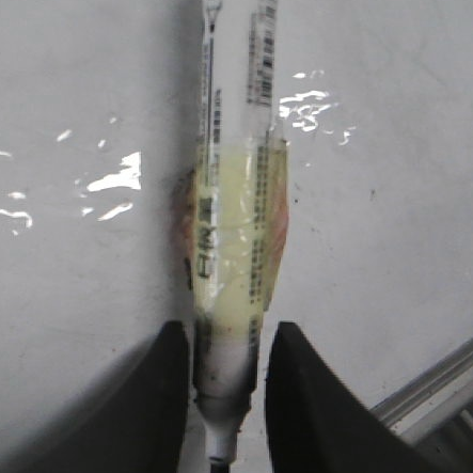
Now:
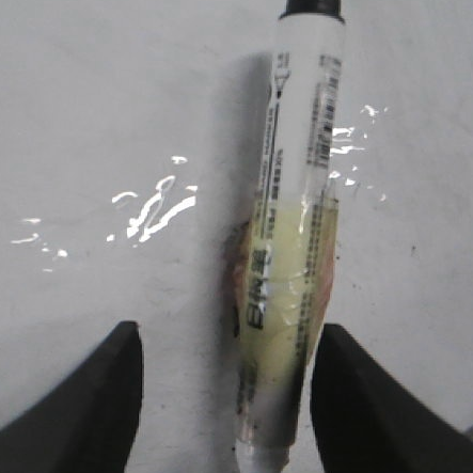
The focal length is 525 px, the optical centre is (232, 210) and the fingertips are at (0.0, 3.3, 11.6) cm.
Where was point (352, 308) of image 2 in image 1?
[311, 252]
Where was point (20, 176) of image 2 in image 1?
out of view
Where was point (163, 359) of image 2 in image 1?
[112, 302]
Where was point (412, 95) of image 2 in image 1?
[373, 33]
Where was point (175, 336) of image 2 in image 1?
[126, 279]
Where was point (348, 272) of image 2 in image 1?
[306, 216]
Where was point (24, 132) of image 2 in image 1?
out of view
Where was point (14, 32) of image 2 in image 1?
out of view
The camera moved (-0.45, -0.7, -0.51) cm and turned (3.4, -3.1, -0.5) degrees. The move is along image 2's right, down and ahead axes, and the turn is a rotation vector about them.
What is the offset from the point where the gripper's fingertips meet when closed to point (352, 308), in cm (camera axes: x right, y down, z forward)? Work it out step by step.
Match in image 1: (311, 252)
Lens distortion: small
Corrected for the turn = (311, 252) rotated by (-3.4, 3.1, 0.5) degrees = (340, 285)
Parallax in y = 285 - 308 = -23 px
Pixels from centre = 285 - 210 = 75 px
Depth = (focal length × move down - pixels from centre × move ahead) / parallax = (525 × (-0.7) - 75 × (-0.51)) / (-23) = (-367.5 - (-38.25)) / (-23) = -329.25 / (-23) = 14.3 cm
Right of the camera = (x - centre x) × depth / focal length = (352 - 232) × 14.3 / 525 = 3.3 cm
Down from the camera = (y - centre y) × depth / focal length = (308 - 210) × 14.3 / 525 = 2.7 cm
From the fingertips = (right, down, depth) - fingertips = (3.3, 2.7, 14.3) - (0.0, 3.3, 11.6) = (3.3, -0.6, 2.7) cm
Is that point where the fingertips would close? no
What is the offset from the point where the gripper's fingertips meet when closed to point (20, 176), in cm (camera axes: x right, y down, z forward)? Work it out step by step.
Match in image 1: out of view, so can't triangulate
Depth by eye ≈ 10.8 cm
Right of the camera = (x - centre x) × depth / focal length = (20 - 232) × 10.8 / 525 = -4.4 cm
Down from the camera = (y - centre y) × depth / focal length = (176 - 210) × 10.8 / 525 = -0.7 cm
From the fingertips = (right, down, depth) - fingertips = (-4.4, -0.7, 10.8) - (0.0, 3.3, 11.6) = (-4.4, -4.0, -0.8) cm
Is that point where the fingertips would close? no
